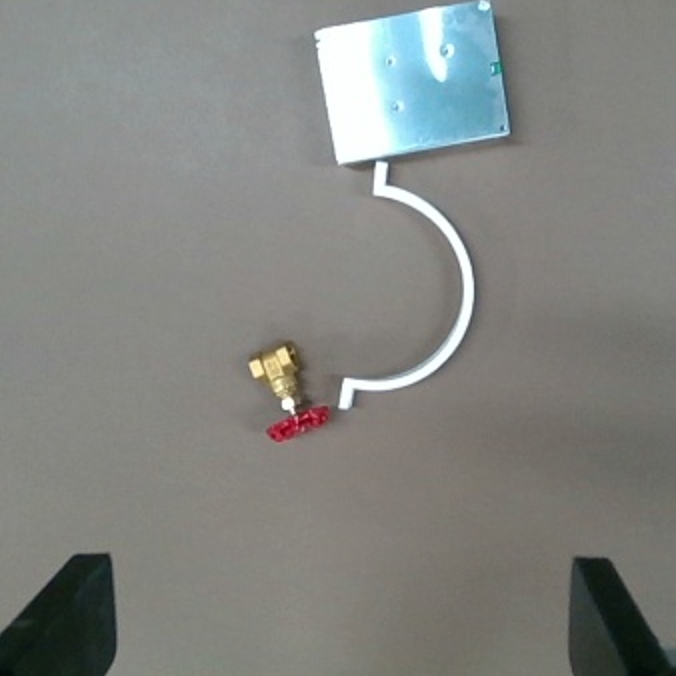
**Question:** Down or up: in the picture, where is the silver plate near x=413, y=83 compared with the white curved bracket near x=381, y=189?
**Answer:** up

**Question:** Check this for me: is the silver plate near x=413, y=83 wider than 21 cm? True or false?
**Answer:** false

